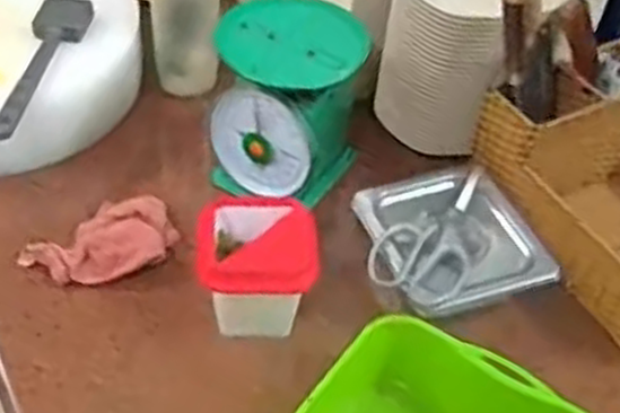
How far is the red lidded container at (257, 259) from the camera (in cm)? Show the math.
Edge pixels: (253, 196), (253, 337)
Physical size across the view ≈ 14.3 cm
Apparent size = 337 - 196 = 141 px
Focal length ≈ 860 px
Depth = focal length × physical size / apparent size = 860 × 14.3 / 141 = 87.2 cm
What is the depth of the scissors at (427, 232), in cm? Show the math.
Edge pixels: (366, 262), (482, 178)
Physical size across the view ≈ 15.0 cm
Apparent size = √((482 - 366)² + (262 - 178)²) = 143 px
Depth = focal length × physical size / apparent size = 860 × 15.0 / 143 = 90.2 cm
